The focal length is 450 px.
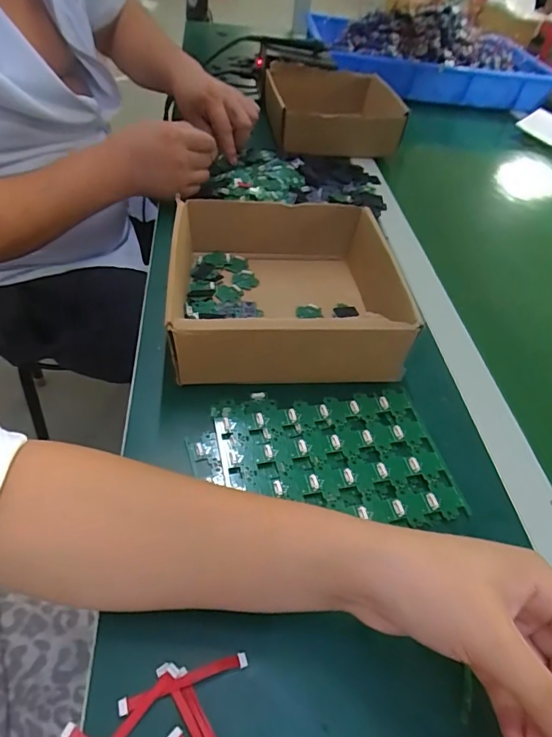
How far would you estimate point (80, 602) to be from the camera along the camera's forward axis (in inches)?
10.06

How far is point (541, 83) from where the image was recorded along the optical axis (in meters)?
0.932

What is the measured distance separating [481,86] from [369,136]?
0.447 meters

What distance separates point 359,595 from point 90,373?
724 mm

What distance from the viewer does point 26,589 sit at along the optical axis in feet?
0.847

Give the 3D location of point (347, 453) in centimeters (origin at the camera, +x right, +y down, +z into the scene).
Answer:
(5.7, 6.8, 36.3)

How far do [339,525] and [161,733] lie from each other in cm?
14.3

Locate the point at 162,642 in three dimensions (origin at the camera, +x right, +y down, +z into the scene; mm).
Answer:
(-66, 159, 263)

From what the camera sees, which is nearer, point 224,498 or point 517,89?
point 224,498

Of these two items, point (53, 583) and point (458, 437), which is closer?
point (53, 583)

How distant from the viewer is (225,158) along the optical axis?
0.691 meters

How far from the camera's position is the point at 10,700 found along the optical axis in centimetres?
32.6

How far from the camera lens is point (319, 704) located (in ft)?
0.840

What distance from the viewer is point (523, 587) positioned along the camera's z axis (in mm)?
214

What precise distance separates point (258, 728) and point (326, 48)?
96.5cm

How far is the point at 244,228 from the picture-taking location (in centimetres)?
50.0

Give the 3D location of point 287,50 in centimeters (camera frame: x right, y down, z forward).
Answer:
(2.0, -54.6, 77.7)

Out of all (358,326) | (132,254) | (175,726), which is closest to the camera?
(175,726)

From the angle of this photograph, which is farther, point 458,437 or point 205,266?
point 205,266

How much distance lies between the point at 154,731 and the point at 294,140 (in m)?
0.711

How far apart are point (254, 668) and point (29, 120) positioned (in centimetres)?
66.6

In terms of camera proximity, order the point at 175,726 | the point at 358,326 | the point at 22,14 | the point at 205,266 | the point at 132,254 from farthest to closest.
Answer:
1. the point at 132,254
2. the point at 22,14
3. the point at 205,266
4. the point at 358,326
5. the point at 175,726

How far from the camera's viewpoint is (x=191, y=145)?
55.5 centimetres
